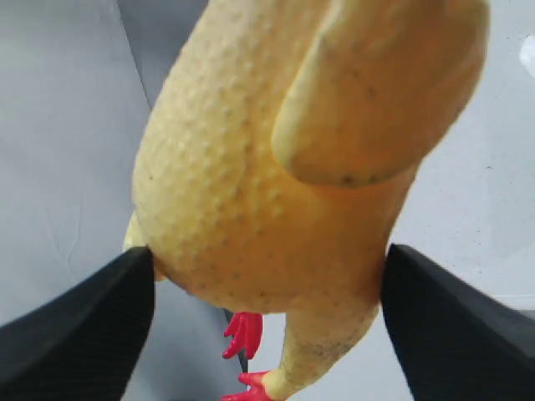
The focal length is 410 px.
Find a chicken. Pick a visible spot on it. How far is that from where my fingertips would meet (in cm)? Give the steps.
Where the fingertips would meet: pixel (271, 291), depth: about 12.0 cm
Chicken: pixel (299, 114), depth: about 8.2 cm
Ahead = object depth - fingertip depth = 8.2 - 12.0 = -3.8 cm
Right of the fingertips: about 0.5 cm
Down from the fingertips: about -4.5 cm
Total distance = sqrt(ahead^2 + right^2 + down^2) = sqrt((-3.8)^2 + 0.5^2 + (-4.5)^2) = 5.9 cm
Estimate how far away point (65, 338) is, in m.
0.069
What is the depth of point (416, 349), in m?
0.100
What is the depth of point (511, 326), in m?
0.074
